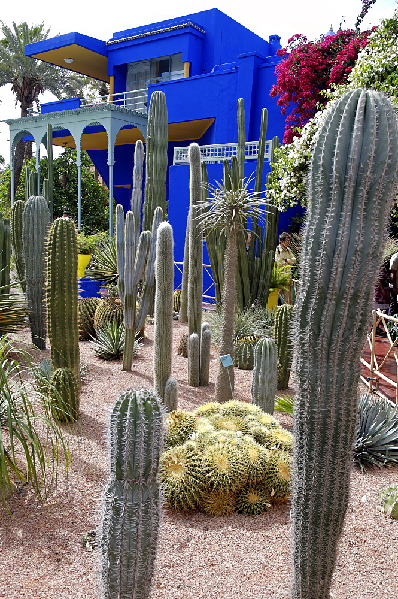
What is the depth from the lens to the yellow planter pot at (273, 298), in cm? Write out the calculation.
Edges: (275, 288), (271, 311)
Real size across the view ≈ 42.8 cm
Apparent size = √((275 - 271)² + (311 - 288)²) = 23 px
Focal length ≈ 470 px
Depth = focal length × real size / apparent size = 470 × 42.8 / 23 = 874.6 cm
